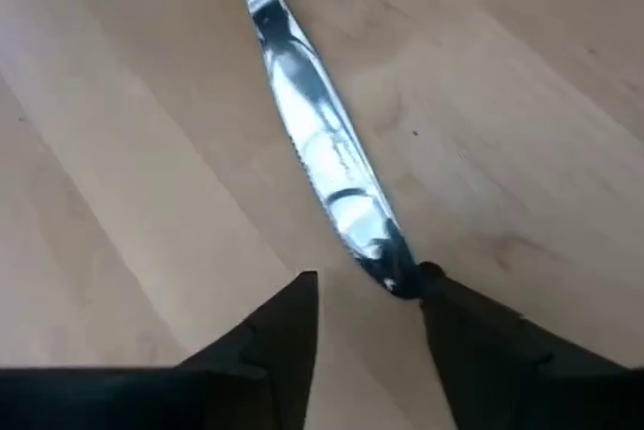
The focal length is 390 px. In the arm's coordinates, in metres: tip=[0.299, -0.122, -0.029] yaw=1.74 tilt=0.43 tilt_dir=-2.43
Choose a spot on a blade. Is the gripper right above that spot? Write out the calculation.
Blade: pixel (314, 115)
Going straight down, the gripper lands at: (372, 282)
Error right in the picture: about -0.011 m
Error up in the picture: about 0.042 m
Picture right, in the arm's axes = (cos(yaw), sin(yaw)) = (cos(1.74), sin(1.74)) = (-0.168, 0.986)
Picture up, in the arm's axes = (-sin(yaw), cos(yaw)) = (-0.986, -0.168)
Move = error right * picture right + error up * picture up = -0.011 * (-0.168, 0.986) + 0.042 * (-0.986, -0.168) = (-0.040, -0.018) m
Goal = tip + move = (0.299, -0.122) + (-0.040, -0.018) = (0.259, -0.140) m
Distance to move = sqrt((-0.040)^2 + (-0.018)^2) = 0.044 m
Lined up (within 0.02 m)? 0.044 >= 0.02, so no
